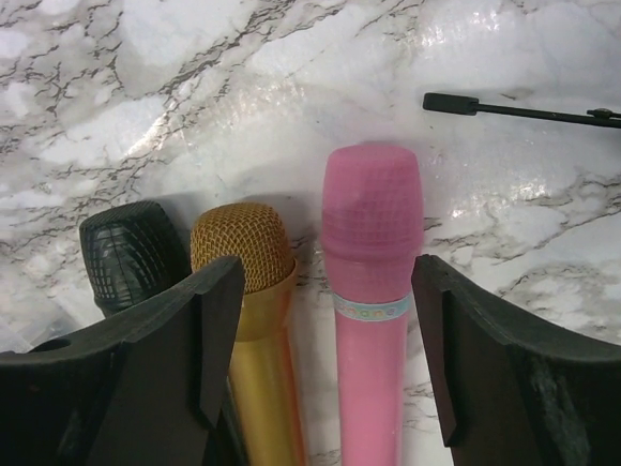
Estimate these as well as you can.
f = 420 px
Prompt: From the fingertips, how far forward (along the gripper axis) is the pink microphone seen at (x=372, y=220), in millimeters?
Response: Approximately 26 mm.

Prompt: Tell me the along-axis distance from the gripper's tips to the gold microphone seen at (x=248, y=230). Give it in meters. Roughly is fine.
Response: Approximately 0.03 m.

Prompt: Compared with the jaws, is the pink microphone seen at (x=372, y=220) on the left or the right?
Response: Right.

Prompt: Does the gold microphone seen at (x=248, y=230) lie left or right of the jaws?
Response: Left.

